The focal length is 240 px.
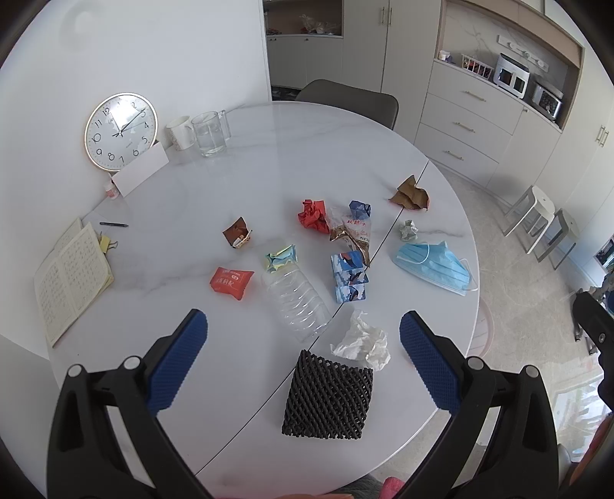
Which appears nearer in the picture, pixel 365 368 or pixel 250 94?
pixel 365 368

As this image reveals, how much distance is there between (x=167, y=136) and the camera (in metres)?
0.673

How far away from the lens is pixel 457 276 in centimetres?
36.0

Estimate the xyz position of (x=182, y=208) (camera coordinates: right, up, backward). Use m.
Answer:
(-0.290, 0.102, -0.516)

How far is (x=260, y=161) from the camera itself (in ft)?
1.981

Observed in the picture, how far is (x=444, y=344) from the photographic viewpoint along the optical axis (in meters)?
0.078

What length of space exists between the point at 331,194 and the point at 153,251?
1.374ft

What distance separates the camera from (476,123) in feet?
4.196

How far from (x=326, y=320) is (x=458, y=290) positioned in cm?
25.4

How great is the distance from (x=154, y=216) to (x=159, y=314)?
0.889 ft

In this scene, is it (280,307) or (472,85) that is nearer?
(280,307)

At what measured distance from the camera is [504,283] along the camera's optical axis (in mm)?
1130

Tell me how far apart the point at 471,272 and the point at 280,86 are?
267.6cm

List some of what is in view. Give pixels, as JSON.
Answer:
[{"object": "black foam net", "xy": [326, 399]}]

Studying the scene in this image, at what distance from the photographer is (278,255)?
0.407m

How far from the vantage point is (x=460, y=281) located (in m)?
0.361

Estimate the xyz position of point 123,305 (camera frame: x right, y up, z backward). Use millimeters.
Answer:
(-366, -113, -375)

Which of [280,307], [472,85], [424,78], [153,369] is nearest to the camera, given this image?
[153,369]
